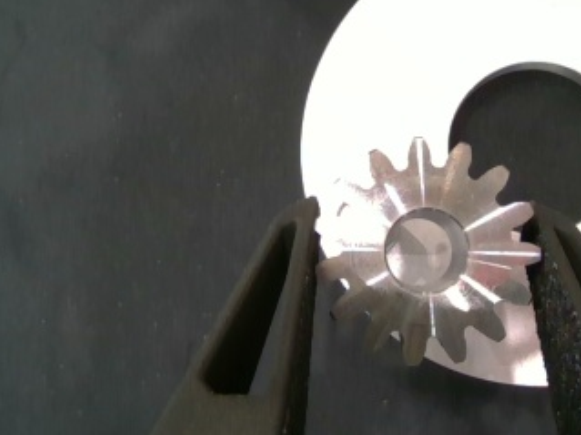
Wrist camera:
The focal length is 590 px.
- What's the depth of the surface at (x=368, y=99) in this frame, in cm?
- Approximately 17.8 centimetres
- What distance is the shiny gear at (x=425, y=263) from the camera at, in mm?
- Approximately 105 millimetres
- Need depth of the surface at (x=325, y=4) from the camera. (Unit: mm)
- Approximately 188 millimetres
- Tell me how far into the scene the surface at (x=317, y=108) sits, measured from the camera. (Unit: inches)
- Approximately 7.1 inches
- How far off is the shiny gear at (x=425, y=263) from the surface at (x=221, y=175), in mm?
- Approximately 99 millimetres
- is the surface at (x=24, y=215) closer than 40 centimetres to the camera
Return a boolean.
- True
